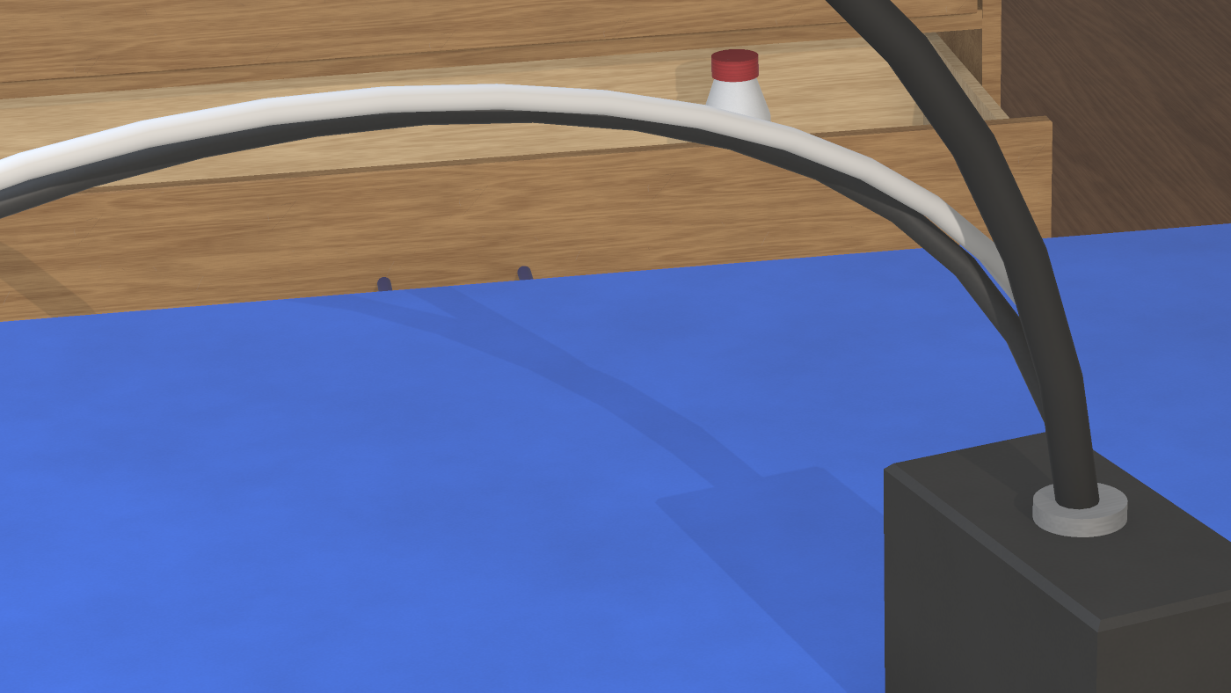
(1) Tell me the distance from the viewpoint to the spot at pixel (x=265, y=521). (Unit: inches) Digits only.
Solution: 40.6
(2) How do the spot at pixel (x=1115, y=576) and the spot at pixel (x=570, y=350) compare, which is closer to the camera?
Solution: spot at pixel (x=1115, y=576)
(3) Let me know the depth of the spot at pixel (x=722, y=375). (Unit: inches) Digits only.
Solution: 44.7
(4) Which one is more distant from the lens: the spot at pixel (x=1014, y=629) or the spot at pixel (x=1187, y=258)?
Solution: spot at pixel (x=1187, y=258)
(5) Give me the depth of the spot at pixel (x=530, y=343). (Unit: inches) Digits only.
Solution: 46.2
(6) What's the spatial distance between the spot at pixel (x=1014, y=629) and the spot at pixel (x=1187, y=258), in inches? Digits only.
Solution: 18.0
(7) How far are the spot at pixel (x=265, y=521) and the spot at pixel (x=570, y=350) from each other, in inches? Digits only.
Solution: 6.8
